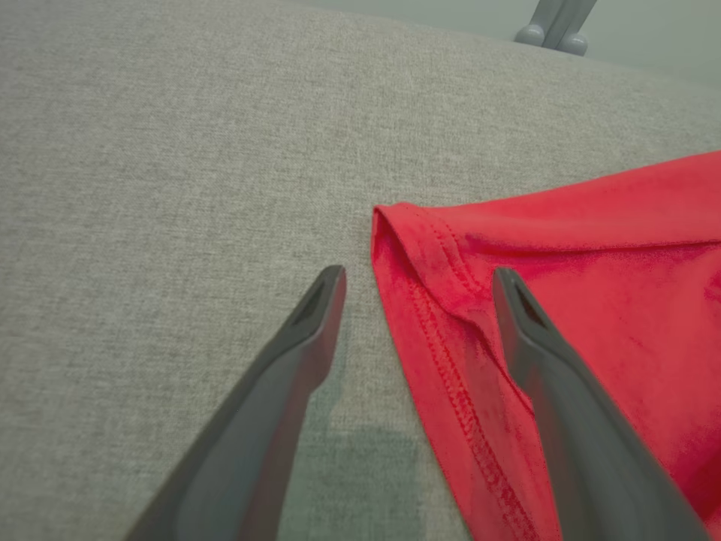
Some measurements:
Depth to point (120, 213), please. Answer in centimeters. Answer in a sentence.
Point (120, 213) has a depth from the camera of 14.4 cm.
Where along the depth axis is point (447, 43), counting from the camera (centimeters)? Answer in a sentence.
The camera's distance to point (447, 43) comes out to 21.5 cm.
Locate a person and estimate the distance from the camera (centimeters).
There isn't a person in this view.
